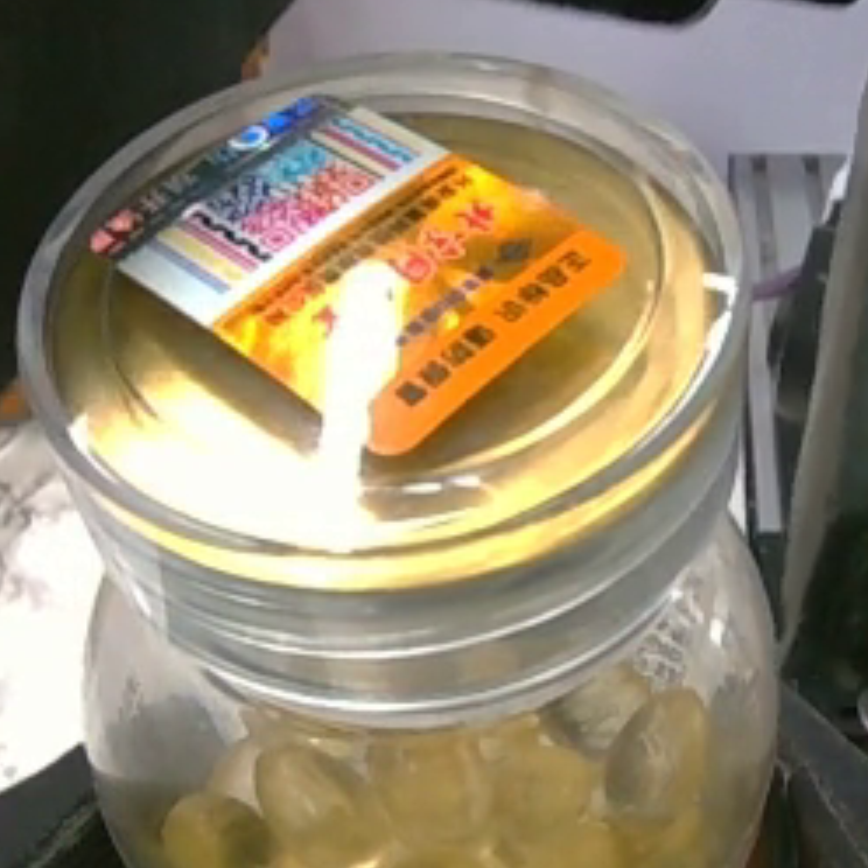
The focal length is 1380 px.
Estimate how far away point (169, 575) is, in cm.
6.7
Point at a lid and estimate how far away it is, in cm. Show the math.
Pixel: (502, 320)
Edges: (82, 496), (734, 222)
Span in the image = sqrt((734 - 82)^2 + (496 - 222)^2) = 707 px
Real span ≈ 3.9 cm
Distance = focal length * real span / span in the image = 1380 * 3.9 / 707 = 7.6 cm
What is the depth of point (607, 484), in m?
0.066
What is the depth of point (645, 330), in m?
0.071
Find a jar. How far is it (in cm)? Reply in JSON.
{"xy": [432, 694], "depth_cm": 7.2}
